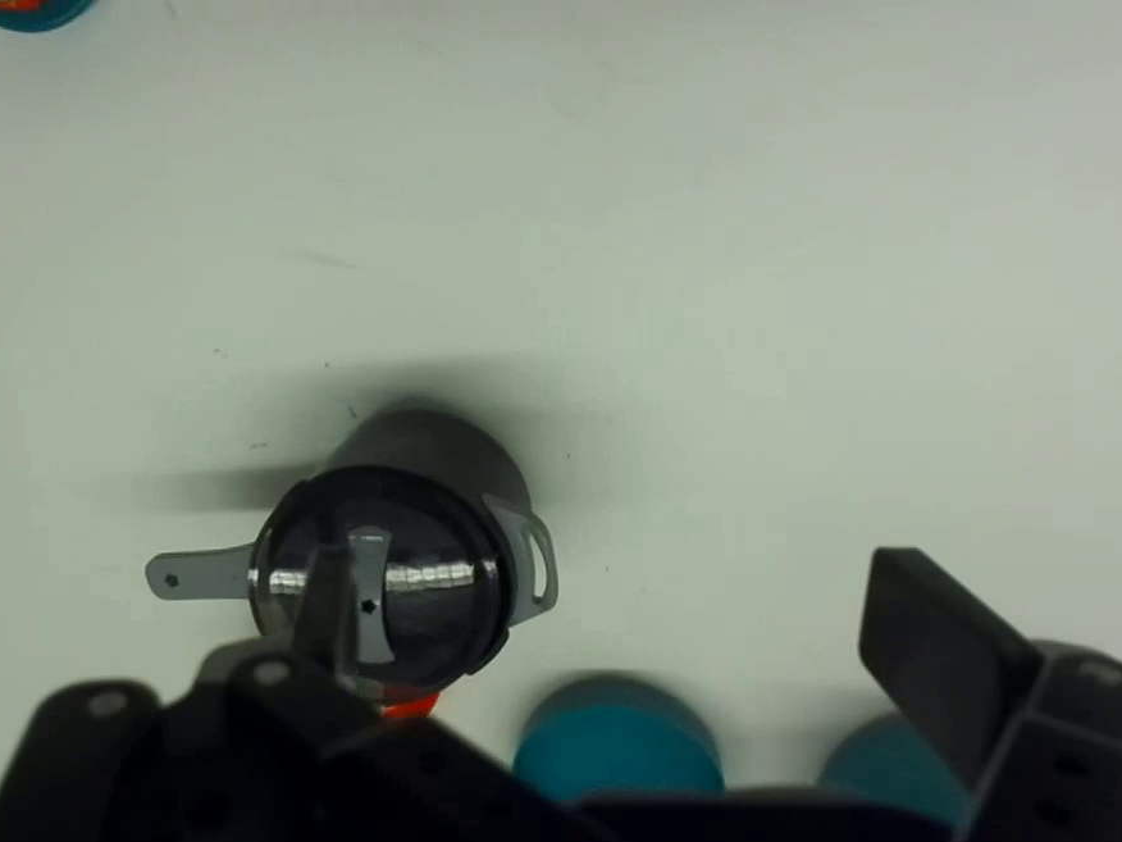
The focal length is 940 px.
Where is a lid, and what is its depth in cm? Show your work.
Location: (425, 546)
Edges: (273, 514), (497, 641)
Size in the image = √((497 - 273)² + (641 - 514)²) = 257 px
Actual size ≈ 11.4 cm
Distance from the camera = focal length · actual size / size in the image = 940 · 11.4 / 257 = 41.7 cm
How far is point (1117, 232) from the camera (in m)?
0.384
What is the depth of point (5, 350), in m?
0.510
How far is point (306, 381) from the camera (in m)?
0.484
